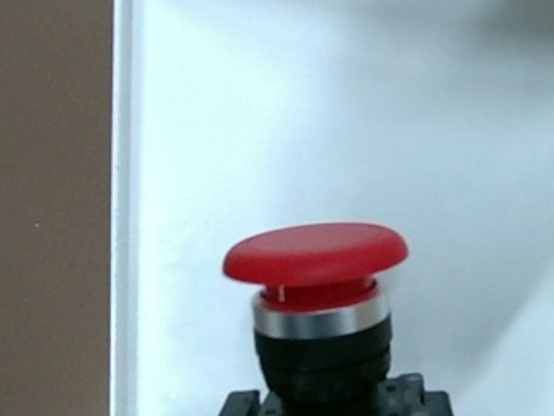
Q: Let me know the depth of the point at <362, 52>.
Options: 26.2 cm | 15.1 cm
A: 15.1 cm
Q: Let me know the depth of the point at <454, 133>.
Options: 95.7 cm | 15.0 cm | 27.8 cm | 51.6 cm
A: 15.0 cm
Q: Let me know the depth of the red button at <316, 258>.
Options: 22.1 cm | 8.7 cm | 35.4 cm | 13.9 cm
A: 13.9 cm
